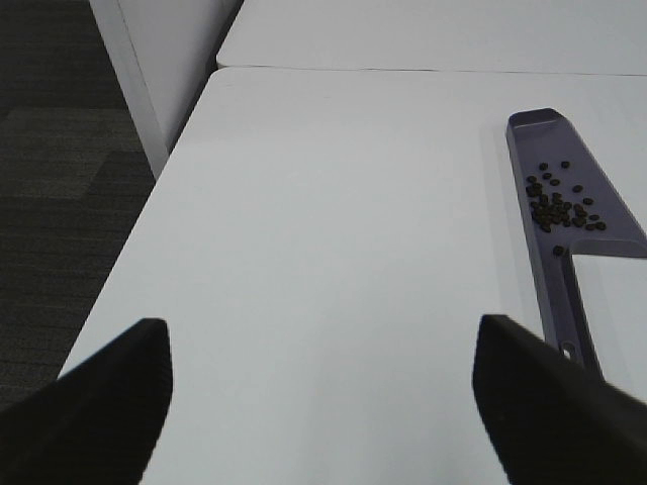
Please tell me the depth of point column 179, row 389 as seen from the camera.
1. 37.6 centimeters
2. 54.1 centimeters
1
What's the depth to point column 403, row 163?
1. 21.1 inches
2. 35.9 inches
1
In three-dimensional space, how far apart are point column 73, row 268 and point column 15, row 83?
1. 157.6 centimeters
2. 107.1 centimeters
2
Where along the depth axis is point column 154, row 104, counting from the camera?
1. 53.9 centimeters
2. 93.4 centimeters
1
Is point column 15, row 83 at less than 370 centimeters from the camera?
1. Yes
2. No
1
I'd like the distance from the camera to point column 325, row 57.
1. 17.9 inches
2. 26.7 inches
2
